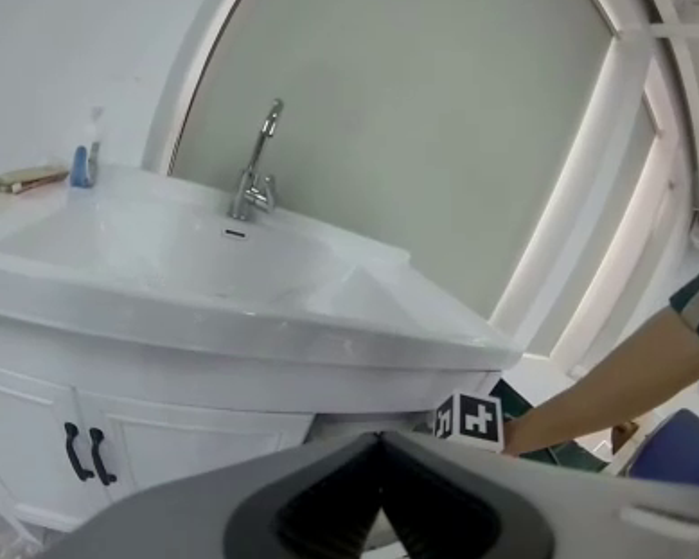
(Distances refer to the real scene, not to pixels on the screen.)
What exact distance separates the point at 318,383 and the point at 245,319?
0.128m

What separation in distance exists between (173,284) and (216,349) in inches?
14.22

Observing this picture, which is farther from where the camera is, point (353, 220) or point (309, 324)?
point (353, 220)

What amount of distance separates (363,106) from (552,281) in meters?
1.176

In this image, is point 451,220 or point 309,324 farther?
point 451,220

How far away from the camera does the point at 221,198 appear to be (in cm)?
60.2

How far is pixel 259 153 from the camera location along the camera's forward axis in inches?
21.48

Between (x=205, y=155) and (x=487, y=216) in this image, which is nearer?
(x=205, y=155)

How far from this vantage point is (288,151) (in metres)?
0.754

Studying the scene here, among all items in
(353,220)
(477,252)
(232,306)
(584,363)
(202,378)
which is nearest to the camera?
(232,306)

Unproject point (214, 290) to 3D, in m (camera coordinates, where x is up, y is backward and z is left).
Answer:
(-0.019, -0.539, 0.281)

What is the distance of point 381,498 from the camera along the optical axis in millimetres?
88

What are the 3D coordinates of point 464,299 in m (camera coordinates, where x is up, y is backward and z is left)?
(-0.089, -1.222, -0.547)

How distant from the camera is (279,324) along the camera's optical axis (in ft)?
0.799

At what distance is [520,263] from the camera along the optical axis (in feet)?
4.156

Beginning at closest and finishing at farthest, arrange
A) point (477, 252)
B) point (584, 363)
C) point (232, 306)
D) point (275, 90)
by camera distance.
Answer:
point (232, 306) → point (275, 90) → point (477, 252) → point (584, 363)

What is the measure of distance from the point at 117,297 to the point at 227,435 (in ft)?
0.717

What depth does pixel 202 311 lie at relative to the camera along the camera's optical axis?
0.695ft

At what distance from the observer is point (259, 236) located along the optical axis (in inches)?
23.27

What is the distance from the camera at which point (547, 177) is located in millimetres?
1100

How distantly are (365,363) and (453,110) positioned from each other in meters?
0.948

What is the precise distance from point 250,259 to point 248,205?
0.398 feet

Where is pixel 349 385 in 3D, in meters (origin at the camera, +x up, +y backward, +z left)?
(-0.133, -0.323, 0.001)
